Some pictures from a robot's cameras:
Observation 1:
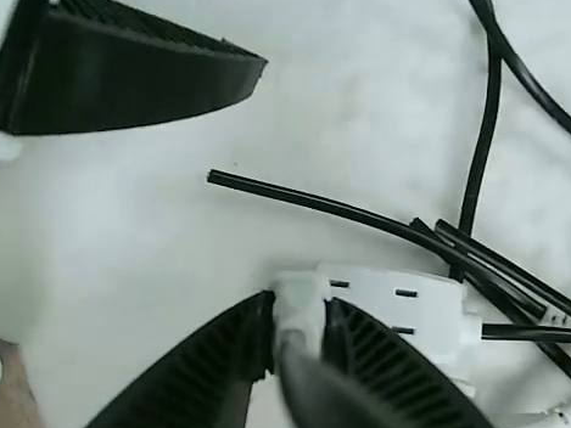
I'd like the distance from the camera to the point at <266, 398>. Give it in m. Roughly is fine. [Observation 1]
0.19m
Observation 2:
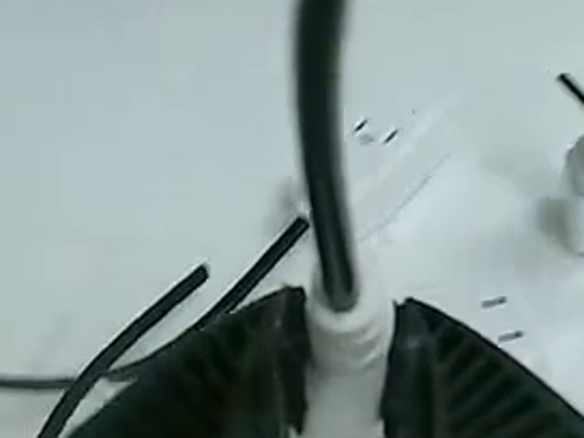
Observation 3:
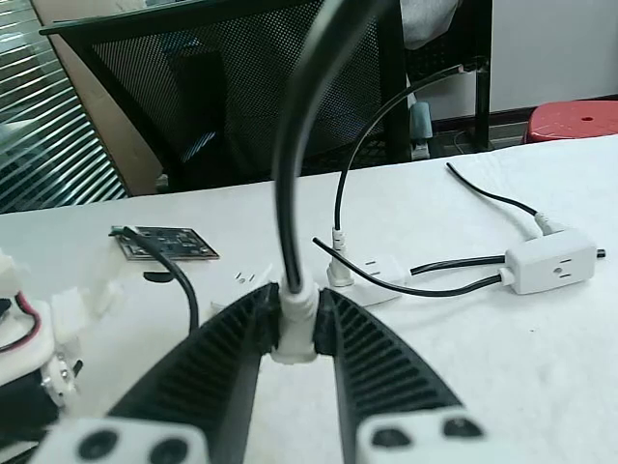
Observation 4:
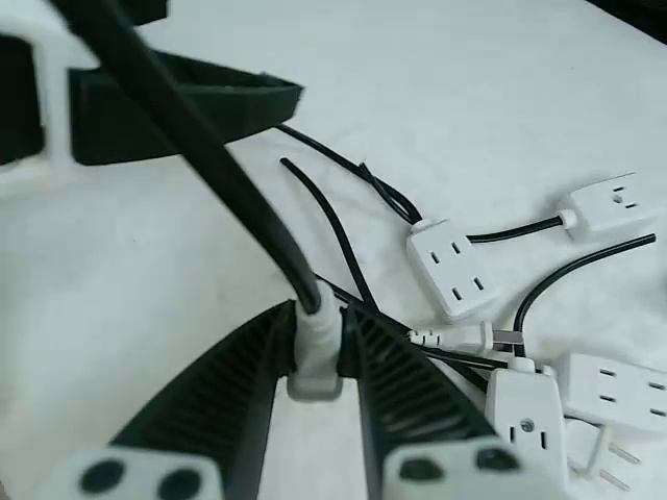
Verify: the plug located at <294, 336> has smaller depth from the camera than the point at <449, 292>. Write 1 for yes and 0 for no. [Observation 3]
1
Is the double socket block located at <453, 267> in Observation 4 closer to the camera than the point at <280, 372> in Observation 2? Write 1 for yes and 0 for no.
0
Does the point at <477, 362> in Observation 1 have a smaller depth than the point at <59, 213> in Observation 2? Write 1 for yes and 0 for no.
1
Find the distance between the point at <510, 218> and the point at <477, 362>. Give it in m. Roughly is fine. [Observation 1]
0.06m
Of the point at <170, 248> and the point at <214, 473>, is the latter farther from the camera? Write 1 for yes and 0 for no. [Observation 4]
0
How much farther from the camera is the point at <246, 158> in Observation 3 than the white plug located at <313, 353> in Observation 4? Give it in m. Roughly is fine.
0.60m
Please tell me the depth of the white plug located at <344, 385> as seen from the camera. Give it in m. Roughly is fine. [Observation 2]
0.12m
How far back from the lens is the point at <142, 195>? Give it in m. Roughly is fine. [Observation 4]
0.26m
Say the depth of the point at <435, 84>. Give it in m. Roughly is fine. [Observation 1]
0.22m
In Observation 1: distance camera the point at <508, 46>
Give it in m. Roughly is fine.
0.20m
